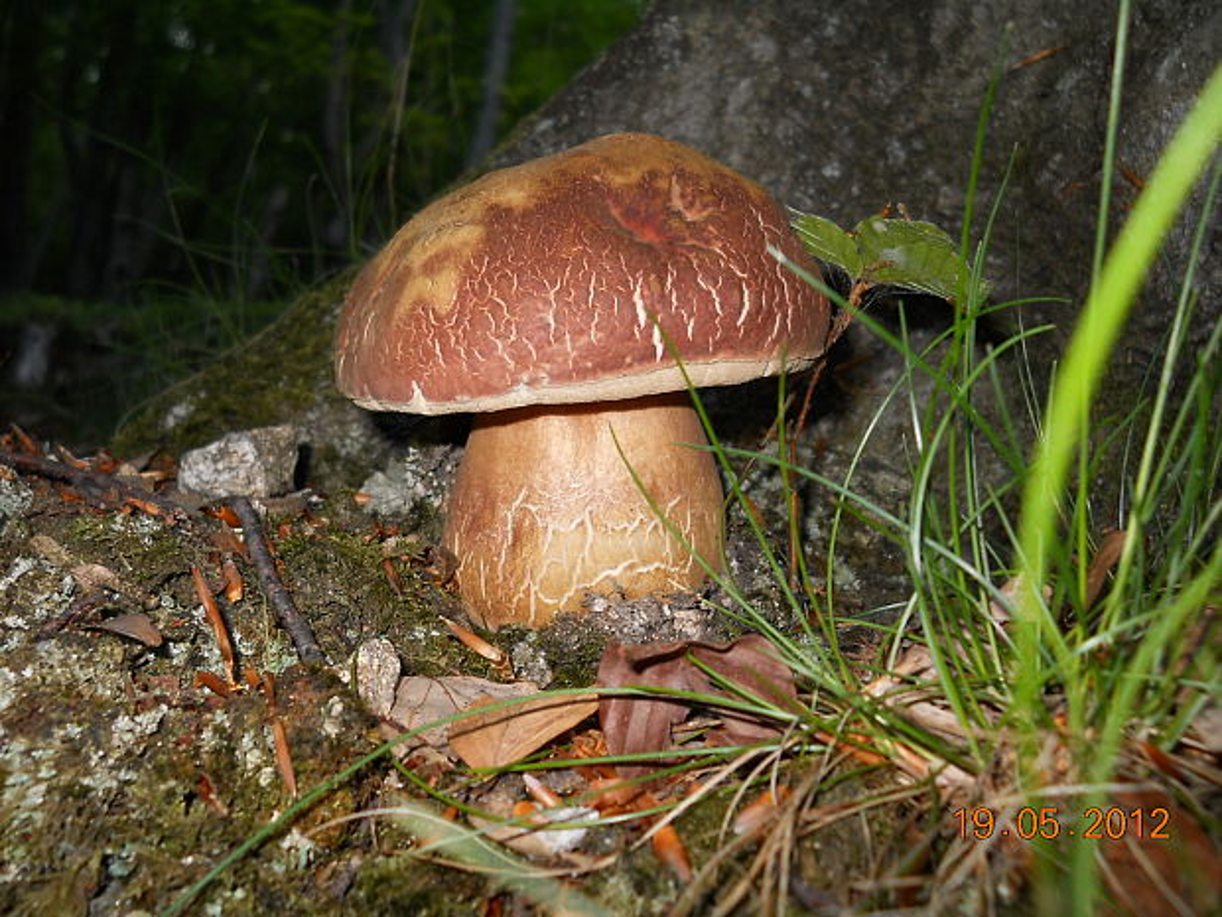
- Checking: how far is the twig near 276,584 from my camera right now? Measure in inches.
- 9.7 inches
- Tell me the distance from the viewpoint to the mushroom near 580,359. Measure in inches.
- 8.8 inches
- Please tell me the depth of the spot at 771,81 as seen from the camera. Measure in inches.
- 14.8 inches
- What's the distance from my viewpoint to the mushroom stem near 582,507? Measure in inches.
- 10.6 inches
- Depth to the dry leaf near 688,677, please. Measure in inches.
- 8.4 inches
- I'm trying to figure out if the spot at 663,592 or the spot at 241,754 is closer to the camera. Which?
- the spot at 241,754
- What's the range from the camera to the spot at 1102,20? Measure in inches.
- 13.6 inches
